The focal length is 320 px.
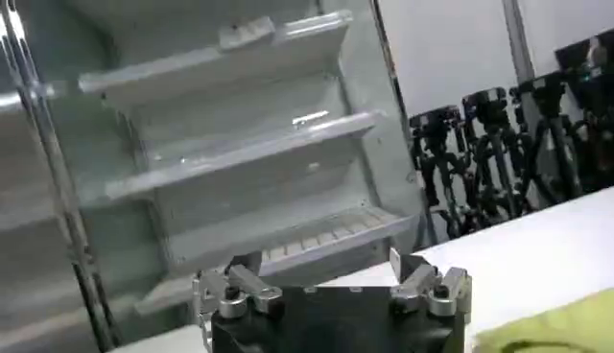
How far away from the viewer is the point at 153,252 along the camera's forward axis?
1247 millimetres

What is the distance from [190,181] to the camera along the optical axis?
1312mm

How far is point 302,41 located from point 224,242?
2.764ft

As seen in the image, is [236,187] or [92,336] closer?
[92,336]

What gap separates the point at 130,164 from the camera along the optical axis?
4.120ft

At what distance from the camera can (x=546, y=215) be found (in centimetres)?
58.8

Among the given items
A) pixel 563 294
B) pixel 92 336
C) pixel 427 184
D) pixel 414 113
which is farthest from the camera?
pixel 414 113

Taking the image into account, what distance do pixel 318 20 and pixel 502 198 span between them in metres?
0.945

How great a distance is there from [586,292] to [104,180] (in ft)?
3.829

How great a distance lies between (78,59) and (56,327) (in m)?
0.851

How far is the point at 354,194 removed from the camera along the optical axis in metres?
1.402

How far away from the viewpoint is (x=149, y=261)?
1199 mm

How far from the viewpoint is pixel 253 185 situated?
52.83 inches

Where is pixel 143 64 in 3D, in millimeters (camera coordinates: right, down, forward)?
(-514, -362, 983)

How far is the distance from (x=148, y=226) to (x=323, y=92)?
924 millimetres

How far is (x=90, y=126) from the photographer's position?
1.024m

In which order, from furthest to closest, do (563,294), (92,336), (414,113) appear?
(414,113)
(92,336)
(563,294)

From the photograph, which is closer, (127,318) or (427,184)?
(127,318)

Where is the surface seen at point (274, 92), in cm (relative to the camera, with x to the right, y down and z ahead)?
(-14.4, -38.3, 137.8)

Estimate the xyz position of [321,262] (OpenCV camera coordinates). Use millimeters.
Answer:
(59, 349, 1354)

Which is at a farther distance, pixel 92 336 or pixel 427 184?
pixel 427 184

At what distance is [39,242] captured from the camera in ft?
3.953

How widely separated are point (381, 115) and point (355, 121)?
95 mm
